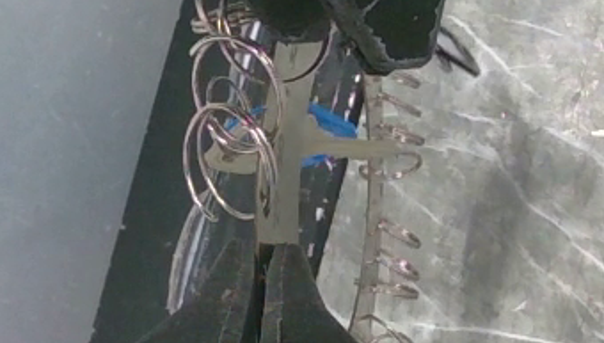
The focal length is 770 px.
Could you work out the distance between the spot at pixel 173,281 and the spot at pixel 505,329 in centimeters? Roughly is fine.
16
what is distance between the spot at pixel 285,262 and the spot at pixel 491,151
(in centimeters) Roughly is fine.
19
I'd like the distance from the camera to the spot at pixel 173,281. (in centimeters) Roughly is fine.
37
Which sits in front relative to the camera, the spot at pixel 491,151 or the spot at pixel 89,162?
spot at pixel 491,151
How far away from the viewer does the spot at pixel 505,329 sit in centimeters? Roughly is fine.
29
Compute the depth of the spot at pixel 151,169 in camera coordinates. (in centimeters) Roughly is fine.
40
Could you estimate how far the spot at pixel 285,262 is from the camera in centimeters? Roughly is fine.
13
